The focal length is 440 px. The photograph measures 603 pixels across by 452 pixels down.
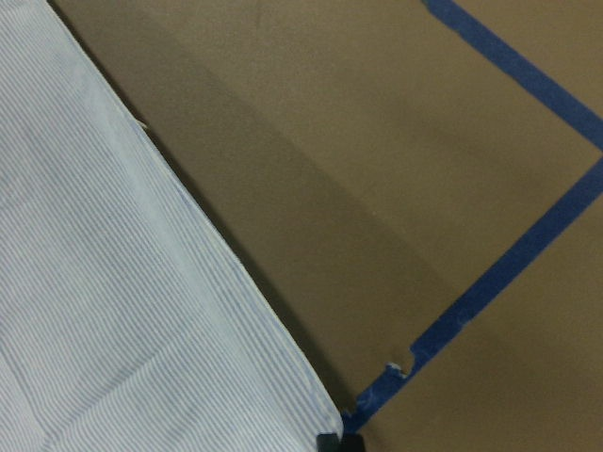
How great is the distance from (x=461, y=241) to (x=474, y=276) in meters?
0.016

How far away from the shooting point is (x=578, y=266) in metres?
0.180

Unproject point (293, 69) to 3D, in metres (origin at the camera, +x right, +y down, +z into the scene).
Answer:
(-0.005, -0.076, 0.213)

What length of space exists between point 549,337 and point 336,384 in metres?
0.093

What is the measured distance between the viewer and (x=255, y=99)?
0.216 metres

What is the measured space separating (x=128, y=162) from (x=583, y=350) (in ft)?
0.746

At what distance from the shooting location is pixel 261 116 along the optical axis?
215mm

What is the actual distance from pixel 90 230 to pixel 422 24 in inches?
7.64

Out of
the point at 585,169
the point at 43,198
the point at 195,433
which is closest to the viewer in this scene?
the point at 585,169

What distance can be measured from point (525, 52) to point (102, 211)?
0.217 metres

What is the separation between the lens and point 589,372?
0.177 m

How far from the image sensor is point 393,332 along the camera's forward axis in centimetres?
19.4

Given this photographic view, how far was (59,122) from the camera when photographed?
23.8cm

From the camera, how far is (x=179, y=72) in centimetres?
22.6

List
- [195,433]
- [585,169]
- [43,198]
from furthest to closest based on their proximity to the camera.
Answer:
[43,198]
[195,433]
[585,169]

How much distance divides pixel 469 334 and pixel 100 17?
0.249m

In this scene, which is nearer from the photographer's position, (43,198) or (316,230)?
(316,230)

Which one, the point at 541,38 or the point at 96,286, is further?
the point at 96,286

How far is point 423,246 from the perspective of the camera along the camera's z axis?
194mm

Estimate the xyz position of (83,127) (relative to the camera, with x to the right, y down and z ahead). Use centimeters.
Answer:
(-11.8, -5.2, 23.5)

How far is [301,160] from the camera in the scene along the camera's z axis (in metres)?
0.209

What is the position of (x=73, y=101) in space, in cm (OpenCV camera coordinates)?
(-12.5, -6.7, 23.7)
